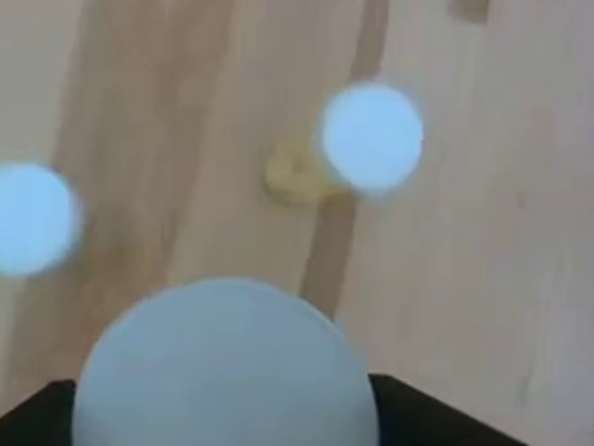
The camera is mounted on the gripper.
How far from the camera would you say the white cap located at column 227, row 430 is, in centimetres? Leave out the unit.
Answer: 9.3
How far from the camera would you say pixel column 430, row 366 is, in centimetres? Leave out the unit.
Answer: 24.8
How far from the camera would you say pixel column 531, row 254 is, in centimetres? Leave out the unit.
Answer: 26.4
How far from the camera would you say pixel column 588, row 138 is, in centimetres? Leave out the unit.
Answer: 27.3
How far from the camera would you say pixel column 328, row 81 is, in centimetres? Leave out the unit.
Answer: 24.3
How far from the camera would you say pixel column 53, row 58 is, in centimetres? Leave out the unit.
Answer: 21.3
